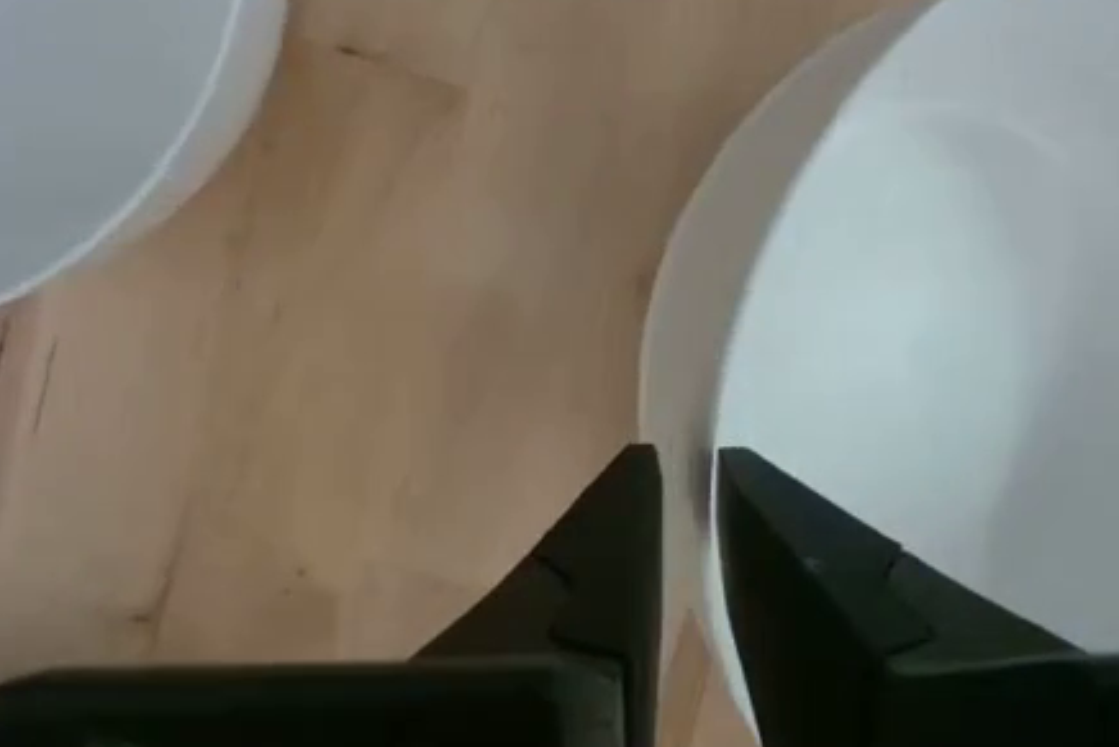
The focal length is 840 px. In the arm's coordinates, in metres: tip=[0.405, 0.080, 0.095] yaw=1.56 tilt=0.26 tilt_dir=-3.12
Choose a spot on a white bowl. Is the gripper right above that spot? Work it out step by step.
White bowl: at (1071, 288)
Where the gripper would land: (672, 369)
Offset right in the image ≈ 0.093 m
Offset up in the image ≈ 0.021 m
Image right, in the arm's axes = (cos(yaw), sin(yaw)) = (cos(1.56), sin(1.56)) = (0.011, 1.000)
Image up, in the arm's axes = (-sin(yaw), cos(yaw)) = (-1.000, 0.011)
Move = offset right * image right + offset up * image up = 0.093 * (0.011, 1.000) + 0.021 * (-1.000, 0.011) = (-0.020, 0.093) m
Target = tip + move = (0.405, 0.080) + (-0.020, 0.093) = (0.385, 0.173) m
Length of the move = sqrt((-0.020)^2 + 0.093^2) = 0.095 m
Lined up (within 0.02 m)? 0.095 >= 0.02, so no
